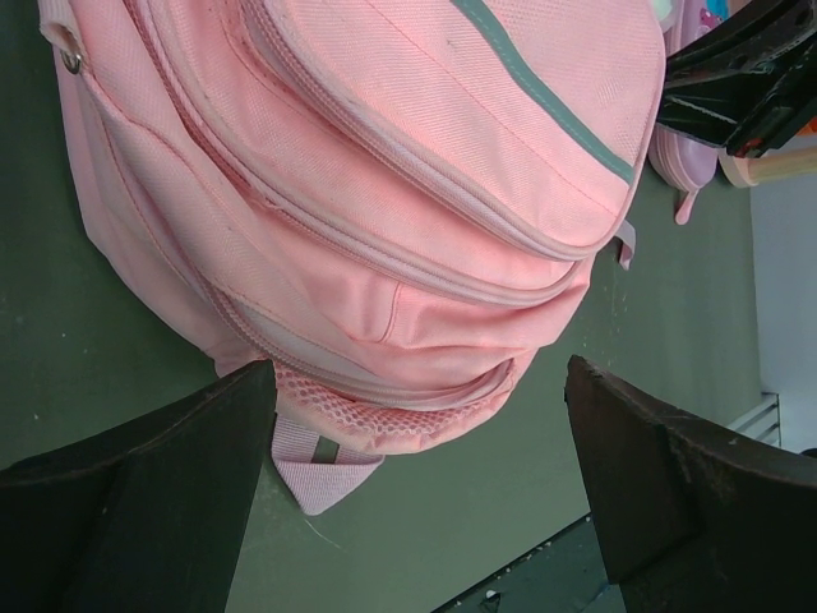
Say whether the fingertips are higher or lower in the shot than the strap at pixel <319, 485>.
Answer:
higher
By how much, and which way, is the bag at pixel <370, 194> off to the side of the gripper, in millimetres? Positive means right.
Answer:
-16
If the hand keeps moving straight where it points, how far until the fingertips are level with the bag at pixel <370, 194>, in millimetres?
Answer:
55
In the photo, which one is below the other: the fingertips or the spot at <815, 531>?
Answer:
the spot at <815, 531>
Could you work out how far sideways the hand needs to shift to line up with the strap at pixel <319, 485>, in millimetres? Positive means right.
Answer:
-46
